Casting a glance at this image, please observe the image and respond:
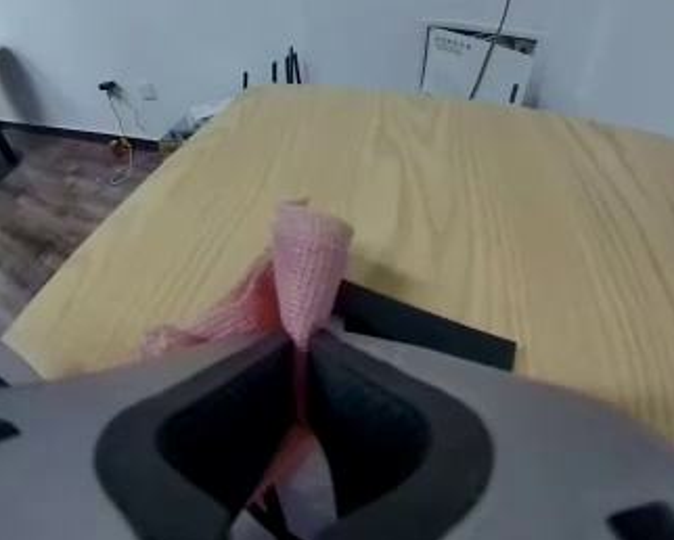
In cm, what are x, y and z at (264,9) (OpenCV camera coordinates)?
(-19.9, -74.0, 68.5)

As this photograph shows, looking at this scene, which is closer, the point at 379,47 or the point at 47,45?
the point at 379,47

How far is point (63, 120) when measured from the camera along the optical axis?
4.105 feet

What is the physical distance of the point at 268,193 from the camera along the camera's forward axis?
18.8 cm

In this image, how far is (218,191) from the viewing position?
189 mm

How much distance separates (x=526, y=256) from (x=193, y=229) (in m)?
0.18

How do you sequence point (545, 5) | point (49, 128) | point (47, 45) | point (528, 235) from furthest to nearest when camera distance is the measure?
point (49, 128) > point (47, 45) > point (545, 5) > point (528, 235)

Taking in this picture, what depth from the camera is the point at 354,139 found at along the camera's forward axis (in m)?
0.22

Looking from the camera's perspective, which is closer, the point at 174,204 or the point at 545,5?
the point at 174,204

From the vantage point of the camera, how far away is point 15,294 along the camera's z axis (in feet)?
2.90

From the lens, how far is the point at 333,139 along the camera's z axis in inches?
8.74

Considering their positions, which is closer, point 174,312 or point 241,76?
point 174,312

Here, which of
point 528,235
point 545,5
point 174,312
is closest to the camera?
point 174,312

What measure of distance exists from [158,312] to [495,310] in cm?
15.5

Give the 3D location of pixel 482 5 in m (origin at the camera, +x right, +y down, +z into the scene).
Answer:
(0.376, -0.598, 0.551)

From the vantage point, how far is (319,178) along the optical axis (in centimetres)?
19.6

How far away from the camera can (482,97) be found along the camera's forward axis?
65.7 centimetres

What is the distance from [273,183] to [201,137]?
95mm

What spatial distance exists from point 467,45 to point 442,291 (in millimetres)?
752

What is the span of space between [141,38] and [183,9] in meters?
0.25

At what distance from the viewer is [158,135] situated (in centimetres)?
118.8

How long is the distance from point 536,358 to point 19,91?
2455 mm

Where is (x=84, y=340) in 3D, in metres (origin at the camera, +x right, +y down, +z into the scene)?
(-0.118, 0.041, 0.129)
